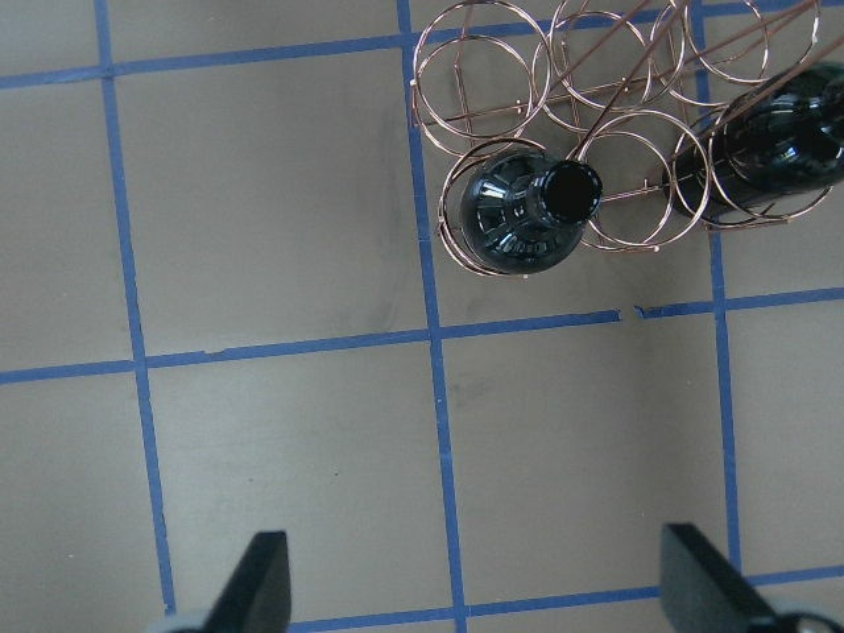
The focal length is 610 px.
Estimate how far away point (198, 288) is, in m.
0.503
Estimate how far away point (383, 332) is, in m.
0.507
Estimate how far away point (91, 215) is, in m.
0.498
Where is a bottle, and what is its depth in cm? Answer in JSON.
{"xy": [529, 203], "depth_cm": 27.2}
